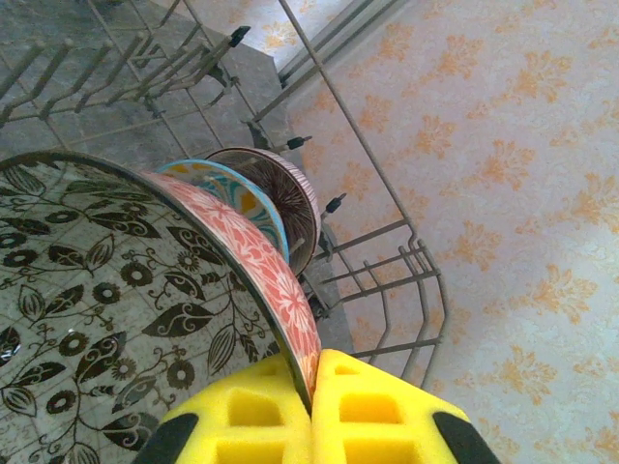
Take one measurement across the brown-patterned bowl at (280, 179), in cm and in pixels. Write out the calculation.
Real size ≈ 8.8 cm
Edges: (240, 147), (316, 245)
Apparent size = sqrt((316 - 240)^2 + (245 - 147)^2) = 124 px
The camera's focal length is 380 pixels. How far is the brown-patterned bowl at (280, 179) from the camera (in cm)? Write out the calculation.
Depth = focal length * real size / apparent size = 380 * 8.8 / 124 = 27.0 cm
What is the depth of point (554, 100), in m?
0.377
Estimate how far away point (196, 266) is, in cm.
12.6
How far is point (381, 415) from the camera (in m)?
0.071
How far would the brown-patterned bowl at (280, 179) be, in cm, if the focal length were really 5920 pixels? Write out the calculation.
Depth = focal length * real size / apparent size = 5920 * 8.8 / 124 = 420.1 cm
